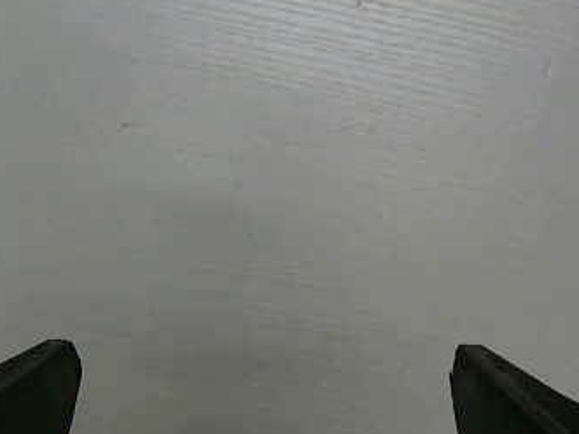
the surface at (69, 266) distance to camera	0.317 m
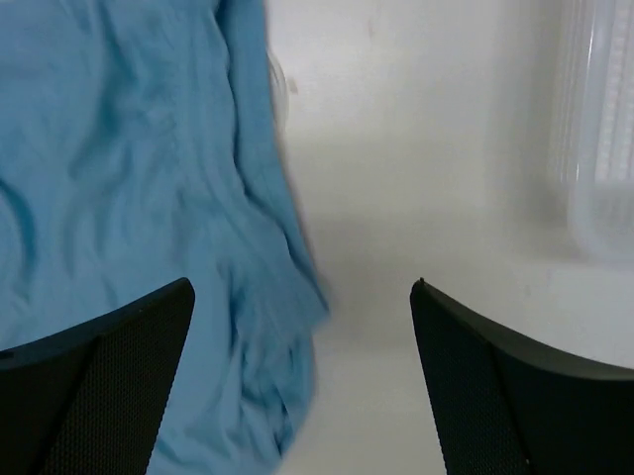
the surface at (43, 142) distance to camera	0.321 m
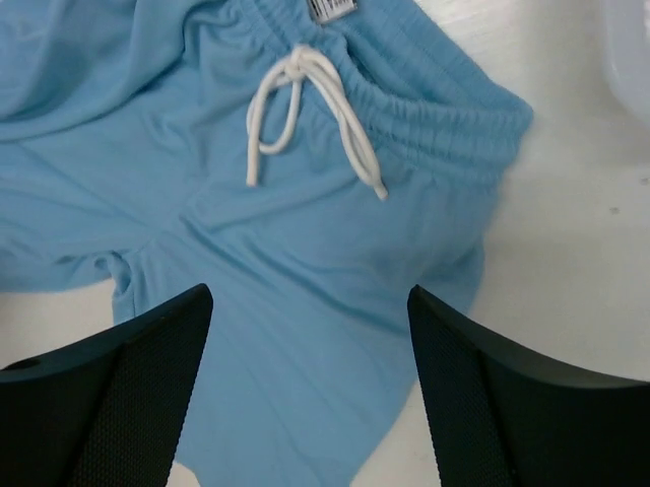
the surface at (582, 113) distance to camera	0.233 m
